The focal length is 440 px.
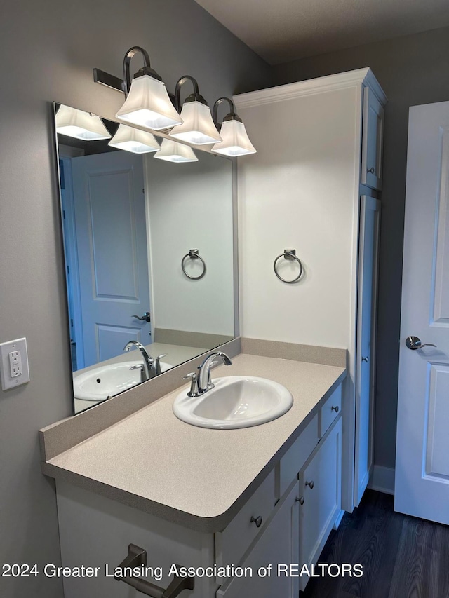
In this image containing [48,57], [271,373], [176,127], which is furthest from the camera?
[271,373]

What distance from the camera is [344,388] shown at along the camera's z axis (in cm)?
211

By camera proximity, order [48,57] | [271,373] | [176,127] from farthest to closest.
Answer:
1. [271,373]
2. [176,127]
3. [48,57]

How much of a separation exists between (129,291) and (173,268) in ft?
1.03

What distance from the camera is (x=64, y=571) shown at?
4.41 feet

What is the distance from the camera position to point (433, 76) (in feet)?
7.15

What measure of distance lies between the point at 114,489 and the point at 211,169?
1.44m

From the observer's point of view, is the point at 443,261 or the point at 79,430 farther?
the point at 443,261

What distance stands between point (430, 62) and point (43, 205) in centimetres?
201

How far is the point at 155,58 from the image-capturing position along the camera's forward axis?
1656 millimetres

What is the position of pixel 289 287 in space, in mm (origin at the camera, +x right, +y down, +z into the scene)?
(321, -55, 2168)

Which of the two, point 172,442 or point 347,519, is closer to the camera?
point 172,442

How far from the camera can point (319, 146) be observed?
2006 millimetres

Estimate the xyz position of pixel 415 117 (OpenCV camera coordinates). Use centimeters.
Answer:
(89, -84, 203)

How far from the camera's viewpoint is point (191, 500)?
3.47ft

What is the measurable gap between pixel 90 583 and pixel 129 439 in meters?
0.42

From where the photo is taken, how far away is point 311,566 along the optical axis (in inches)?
69.0

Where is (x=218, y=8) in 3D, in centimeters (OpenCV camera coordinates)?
(-3, -125, 189)

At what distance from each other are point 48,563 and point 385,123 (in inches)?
95.0

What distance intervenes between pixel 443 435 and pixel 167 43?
2149 mm

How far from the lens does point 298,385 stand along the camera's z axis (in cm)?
182

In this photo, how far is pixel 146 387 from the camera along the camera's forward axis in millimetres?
1633

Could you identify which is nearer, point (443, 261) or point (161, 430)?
point (161, 430)
